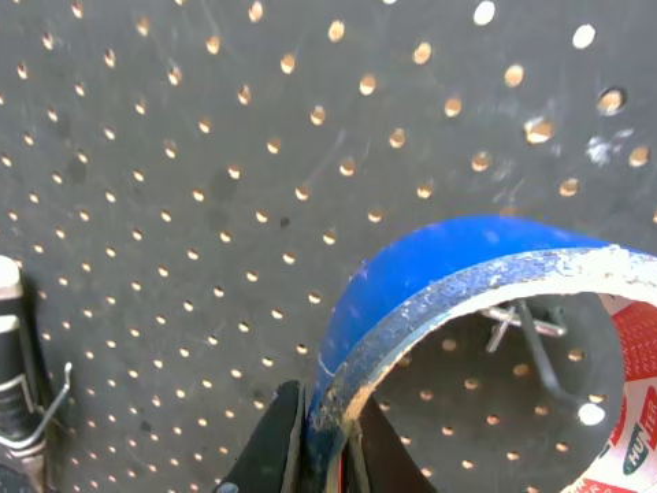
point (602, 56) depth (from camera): 12.3 centimetres
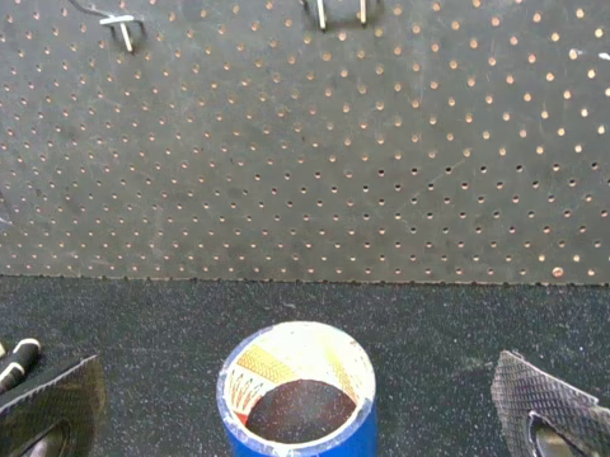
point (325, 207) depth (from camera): 35.1 centimetres
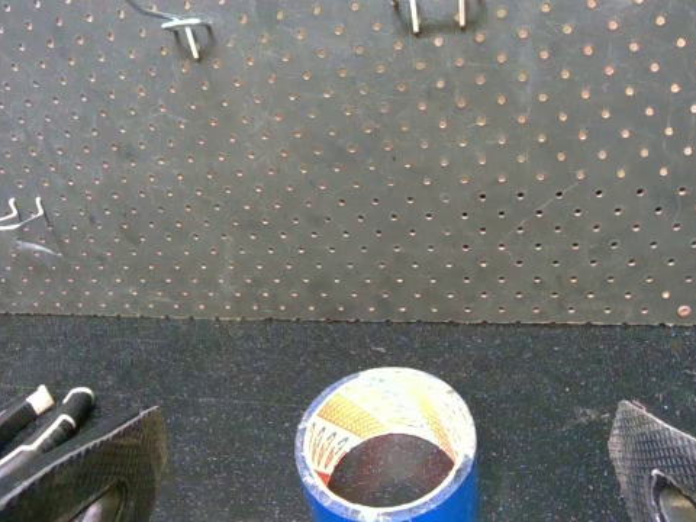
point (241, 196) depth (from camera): 37.6 centimetres
